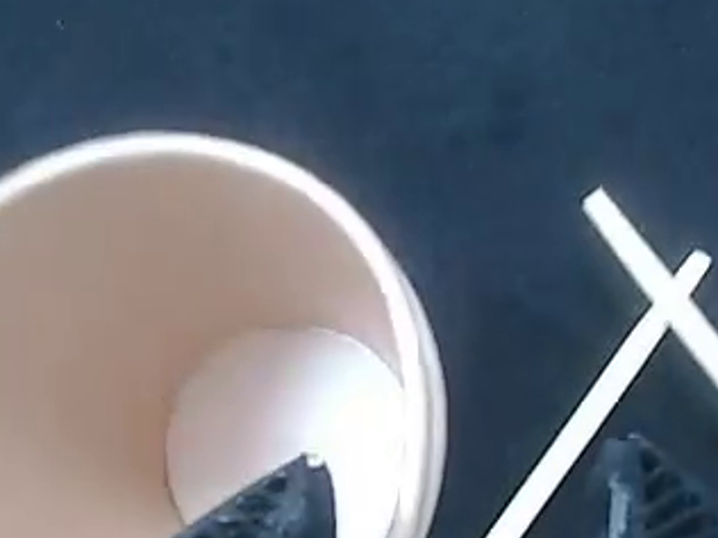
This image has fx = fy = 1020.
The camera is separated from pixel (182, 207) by 6.6 inches.
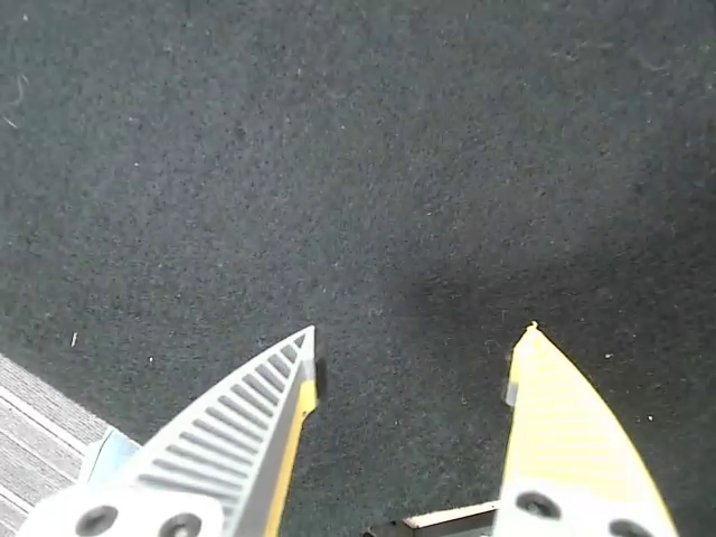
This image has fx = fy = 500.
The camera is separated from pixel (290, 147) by 6.8 inches.
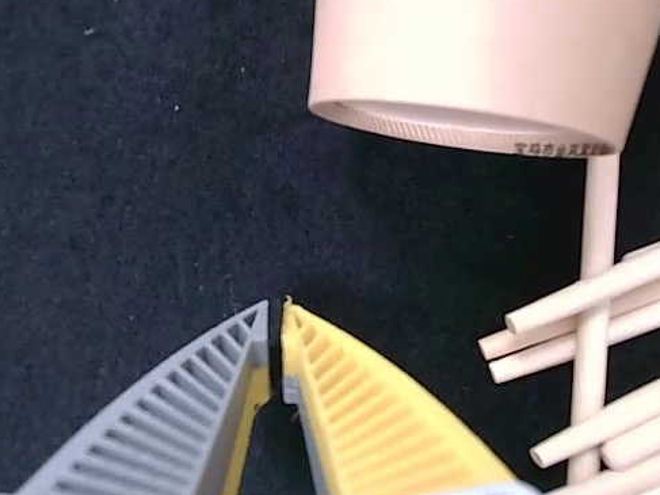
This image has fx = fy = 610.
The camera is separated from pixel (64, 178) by 6.5 inches.
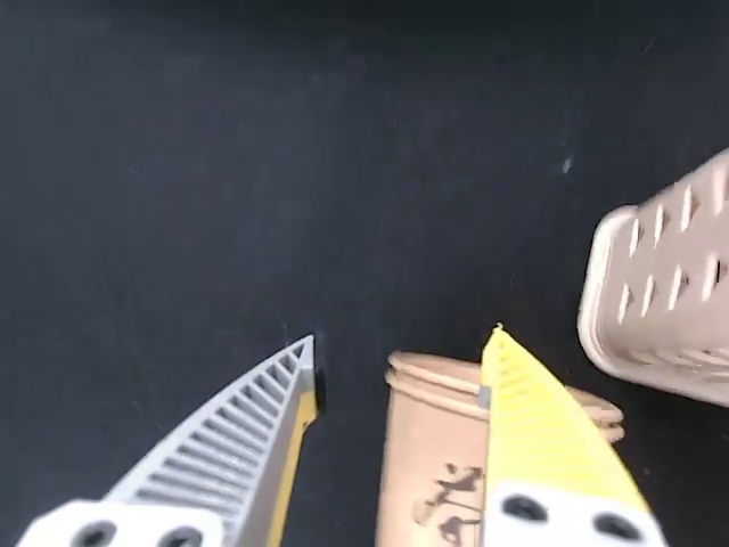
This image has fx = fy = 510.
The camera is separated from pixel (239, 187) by 10.6 inches.
